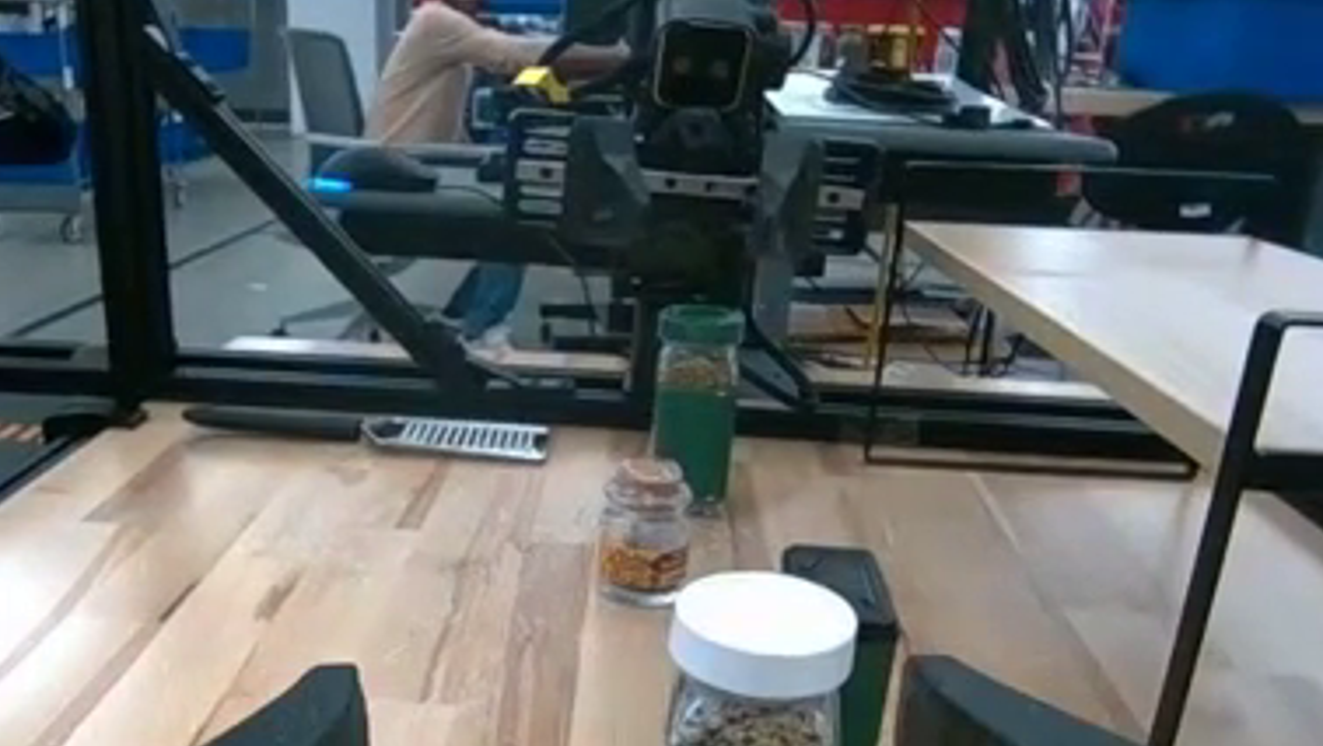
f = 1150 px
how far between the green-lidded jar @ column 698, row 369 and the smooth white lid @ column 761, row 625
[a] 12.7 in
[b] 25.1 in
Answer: [a]
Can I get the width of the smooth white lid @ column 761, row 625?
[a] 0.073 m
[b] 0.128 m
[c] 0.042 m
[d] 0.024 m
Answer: [c]
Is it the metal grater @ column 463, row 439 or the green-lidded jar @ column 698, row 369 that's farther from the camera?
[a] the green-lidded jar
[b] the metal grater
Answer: [b]
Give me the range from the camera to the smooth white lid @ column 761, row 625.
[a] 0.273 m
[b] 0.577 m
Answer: [a]
